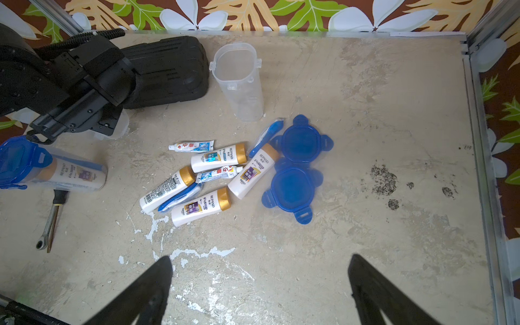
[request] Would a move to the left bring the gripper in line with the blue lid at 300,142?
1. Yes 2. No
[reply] 2
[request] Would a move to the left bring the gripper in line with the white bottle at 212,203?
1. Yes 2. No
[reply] 1
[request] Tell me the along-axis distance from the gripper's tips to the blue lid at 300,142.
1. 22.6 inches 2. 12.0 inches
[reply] 2
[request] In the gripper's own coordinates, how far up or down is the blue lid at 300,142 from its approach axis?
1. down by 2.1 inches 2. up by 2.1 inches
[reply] 1
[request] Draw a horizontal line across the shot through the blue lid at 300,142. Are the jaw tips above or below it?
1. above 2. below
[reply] 2
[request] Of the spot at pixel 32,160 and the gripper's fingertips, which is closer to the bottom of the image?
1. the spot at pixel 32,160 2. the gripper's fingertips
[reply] 2
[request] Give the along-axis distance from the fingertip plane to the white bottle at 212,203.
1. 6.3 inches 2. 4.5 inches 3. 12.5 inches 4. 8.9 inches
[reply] 4
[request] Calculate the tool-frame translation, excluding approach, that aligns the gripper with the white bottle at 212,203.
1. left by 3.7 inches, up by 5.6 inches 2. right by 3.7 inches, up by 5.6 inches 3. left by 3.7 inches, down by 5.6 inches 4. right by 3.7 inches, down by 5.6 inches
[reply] 3
